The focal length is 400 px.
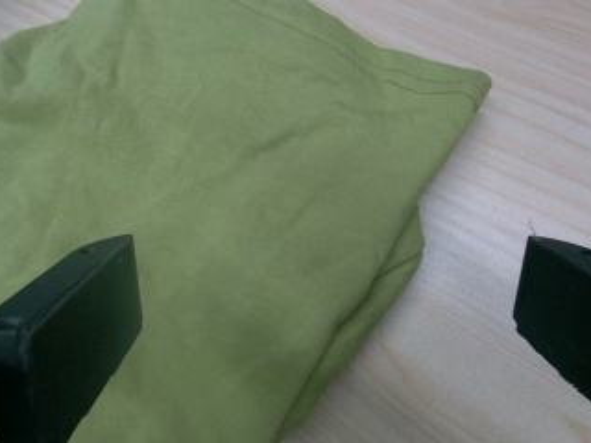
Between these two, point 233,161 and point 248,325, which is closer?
point 248,325

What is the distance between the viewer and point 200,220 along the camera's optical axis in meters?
0.147

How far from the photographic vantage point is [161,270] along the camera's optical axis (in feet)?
0.454

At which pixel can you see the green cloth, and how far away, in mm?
(178, 185), 155 mm

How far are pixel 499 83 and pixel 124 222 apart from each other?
6.66 inches

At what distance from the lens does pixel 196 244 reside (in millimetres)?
142

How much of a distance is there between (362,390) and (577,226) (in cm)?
10.1

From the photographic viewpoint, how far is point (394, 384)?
13.4 centimetres

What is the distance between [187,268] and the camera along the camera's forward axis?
138 millimetres

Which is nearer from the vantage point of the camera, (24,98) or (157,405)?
(157,405)

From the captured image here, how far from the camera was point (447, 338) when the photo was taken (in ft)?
0.455

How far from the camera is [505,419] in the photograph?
128 millimetres

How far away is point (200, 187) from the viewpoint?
154 millimetres

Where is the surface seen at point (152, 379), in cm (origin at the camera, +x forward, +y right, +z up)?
(12.0, -4.3, -4.8)

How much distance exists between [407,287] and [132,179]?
11.3 cm

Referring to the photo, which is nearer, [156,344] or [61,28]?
[156,344]

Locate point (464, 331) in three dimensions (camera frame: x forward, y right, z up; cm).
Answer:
(13.9, 5.9, -3.8)

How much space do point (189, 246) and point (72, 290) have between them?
77 mm
